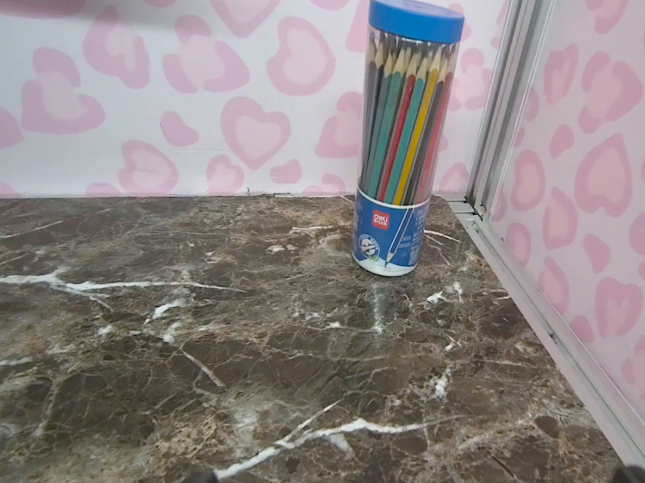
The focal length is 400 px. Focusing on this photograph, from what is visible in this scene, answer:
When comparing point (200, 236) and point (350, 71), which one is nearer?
point (200, 236)

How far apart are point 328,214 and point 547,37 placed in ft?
1.01

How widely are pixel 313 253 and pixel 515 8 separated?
1.127ft

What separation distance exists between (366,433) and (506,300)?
0.613 feet

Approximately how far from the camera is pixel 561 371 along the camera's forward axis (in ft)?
0.93

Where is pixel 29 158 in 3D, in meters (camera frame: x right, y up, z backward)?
(-0.284, 0.075, -0.485)

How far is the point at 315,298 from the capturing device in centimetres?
35.0

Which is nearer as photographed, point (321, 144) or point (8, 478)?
point (8, 478)

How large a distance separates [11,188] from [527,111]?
572 mm

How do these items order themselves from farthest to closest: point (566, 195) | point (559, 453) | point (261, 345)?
point (566, 195)
point (261, 345)
point (559, 453)

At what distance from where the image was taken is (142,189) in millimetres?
509

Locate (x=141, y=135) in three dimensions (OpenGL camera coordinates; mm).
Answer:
(-181, 103, -482)

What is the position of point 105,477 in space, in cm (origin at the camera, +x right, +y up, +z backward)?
(-11.1, -11.9, -23.7)

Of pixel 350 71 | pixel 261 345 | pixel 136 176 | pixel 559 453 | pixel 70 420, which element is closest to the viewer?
pixel 559 453

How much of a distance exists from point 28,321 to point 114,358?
0.07 metres

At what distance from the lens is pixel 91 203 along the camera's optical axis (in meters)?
0.46

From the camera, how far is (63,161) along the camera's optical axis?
48.8 centimetres

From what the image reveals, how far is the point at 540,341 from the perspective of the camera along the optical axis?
308mm

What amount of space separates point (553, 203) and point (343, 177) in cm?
26.0

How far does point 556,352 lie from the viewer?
29.9cm

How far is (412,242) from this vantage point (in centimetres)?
35.2

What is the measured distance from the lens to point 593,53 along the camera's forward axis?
0.36m

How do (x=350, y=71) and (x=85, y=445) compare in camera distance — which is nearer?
(x=85, y=445)
